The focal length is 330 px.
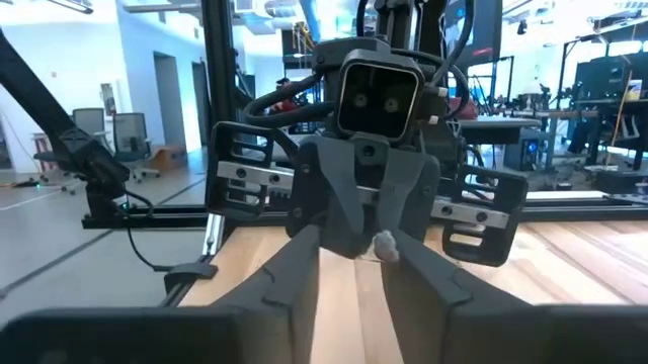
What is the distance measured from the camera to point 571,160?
13.470 feet

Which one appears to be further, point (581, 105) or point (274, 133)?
point (581, 105)

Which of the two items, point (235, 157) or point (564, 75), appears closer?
point (235, 157)

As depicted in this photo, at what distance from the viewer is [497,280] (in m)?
0.383

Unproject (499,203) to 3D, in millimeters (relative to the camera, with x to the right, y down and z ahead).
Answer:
(106, 12, 193)

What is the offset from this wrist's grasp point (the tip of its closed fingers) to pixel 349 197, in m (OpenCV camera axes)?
(0.002, -0.012, 0.038)

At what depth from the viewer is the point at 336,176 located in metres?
0.160

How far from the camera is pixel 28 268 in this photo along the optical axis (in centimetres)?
217.2

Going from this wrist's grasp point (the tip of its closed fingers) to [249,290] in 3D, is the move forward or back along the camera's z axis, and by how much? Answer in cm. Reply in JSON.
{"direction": "back", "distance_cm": 4.6}

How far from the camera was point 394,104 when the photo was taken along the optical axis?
0.202m

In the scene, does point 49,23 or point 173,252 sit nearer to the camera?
point 173,252

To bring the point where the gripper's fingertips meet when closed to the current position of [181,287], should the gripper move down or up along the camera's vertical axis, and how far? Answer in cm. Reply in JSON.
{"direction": "down", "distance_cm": 10.5}

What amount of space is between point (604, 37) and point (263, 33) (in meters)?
4.639

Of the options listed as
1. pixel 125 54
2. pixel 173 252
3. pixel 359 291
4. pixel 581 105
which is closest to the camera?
pixel 359 291

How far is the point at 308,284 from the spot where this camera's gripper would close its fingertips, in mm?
41

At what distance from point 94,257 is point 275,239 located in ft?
7.771

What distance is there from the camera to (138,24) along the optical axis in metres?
4.526

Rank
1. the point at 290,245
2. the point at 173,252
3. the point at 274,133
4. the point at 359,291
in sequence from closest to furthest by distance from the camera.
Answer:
the point at 290,245 → the point at 274,133 → the point at 359,291 → the point at 173,252

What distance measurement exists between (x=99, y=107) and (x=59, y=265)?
9.677ft

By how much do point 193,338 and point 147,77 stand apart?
5515 mm

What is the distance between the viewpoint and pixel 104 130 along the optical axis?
13.422 feet

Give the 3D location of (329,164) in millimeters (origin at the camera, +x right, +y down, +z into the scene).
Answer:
(4, -10, 168)

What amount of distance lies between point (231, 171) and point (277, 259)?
0.132 meters

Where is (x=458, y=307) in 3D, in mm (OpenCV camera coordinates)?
(25, 22, 59)

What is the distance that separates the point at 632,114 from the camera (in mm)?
3599

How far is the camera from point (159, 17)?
478.7cm

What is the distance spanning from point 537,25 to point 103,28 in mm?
5989
